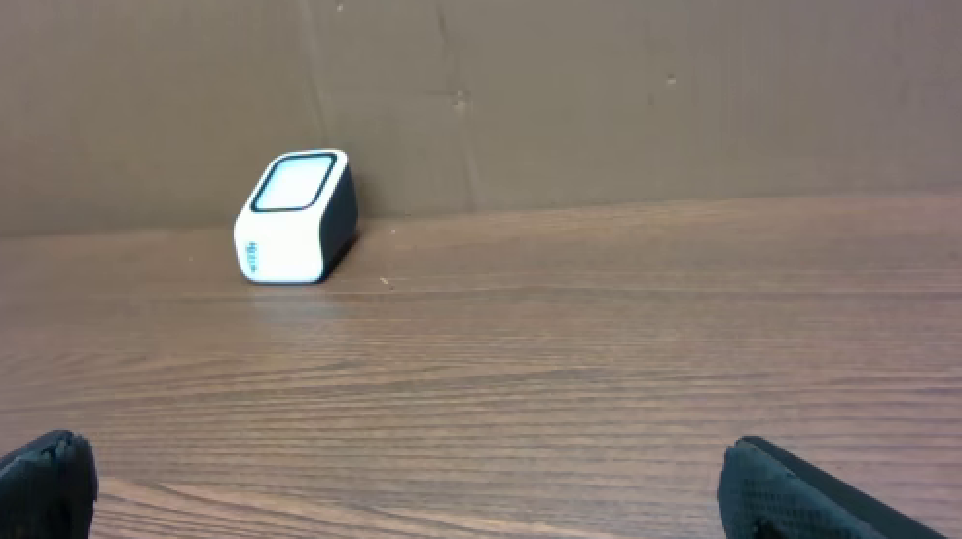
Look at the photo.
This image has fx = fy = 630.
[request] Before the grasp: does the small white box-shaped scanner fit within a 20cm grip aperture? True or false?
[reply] True
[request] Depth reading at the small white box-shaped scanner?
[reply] About 56cm
